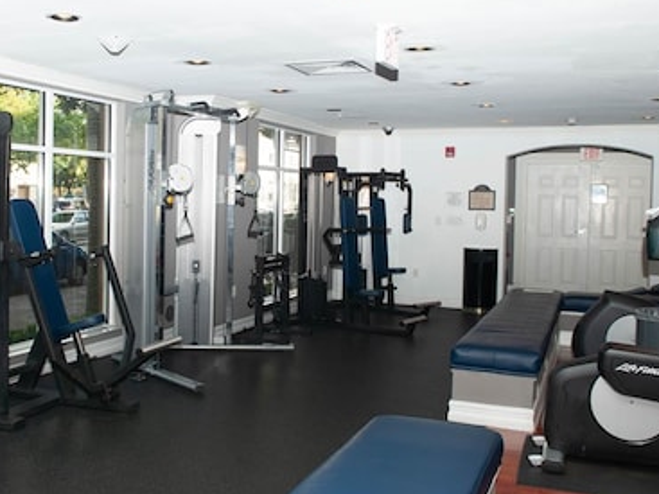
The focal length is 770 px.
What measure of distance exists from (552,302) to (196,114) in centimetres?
327

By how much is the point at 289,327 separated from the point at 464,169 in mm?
3426

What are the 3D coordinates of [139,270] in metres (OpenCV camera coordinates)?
(-1.58, 0.19, 6.25)

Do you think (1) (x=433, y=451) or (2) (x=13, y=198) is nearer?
(1) (x=433, y=451)

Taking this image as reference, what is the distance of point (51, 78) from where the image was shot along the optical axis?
5350 mm

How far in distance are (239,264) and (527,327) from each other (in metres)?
3.25

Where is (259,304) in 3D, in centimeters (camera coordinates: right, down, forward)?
(-64, 52, 693)

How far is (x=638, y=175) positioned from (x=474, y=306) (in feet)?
7.89

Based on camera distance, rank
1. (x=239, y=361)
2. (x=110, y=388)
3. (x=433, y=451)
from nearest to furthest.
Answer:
(x=433, y=451)
(x=110, y=388)
(x=239, y=361)

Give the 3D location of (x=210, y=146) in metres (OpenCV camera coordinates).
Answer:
(-1.08, -0.91, 6.86)

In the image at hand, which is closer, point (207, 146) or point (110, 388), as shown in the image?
point (110, 388)

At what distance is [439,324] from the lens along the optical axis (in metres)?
8.52

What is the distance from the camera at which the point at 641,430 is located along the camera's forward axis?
3.96 meters

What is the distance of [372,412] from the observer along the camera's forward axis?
493 centimetres

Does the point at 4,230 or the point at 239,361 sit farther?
the point at 239,361

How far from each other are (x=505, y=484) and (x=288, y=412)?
1496 mm

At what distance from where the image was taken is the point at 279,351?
6682 mm

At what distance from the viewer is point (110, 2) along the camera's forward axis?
11.5 ft

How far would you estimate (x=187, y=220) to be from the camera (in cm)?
632

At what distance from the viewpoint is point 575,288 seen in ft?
31.2

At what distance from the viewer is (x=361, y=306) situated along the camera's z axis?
26.8 feet

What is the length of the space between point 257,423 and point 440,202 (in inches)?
229

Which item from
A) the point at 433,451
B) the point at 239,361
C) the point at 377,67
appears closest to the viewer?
the point at 433,451
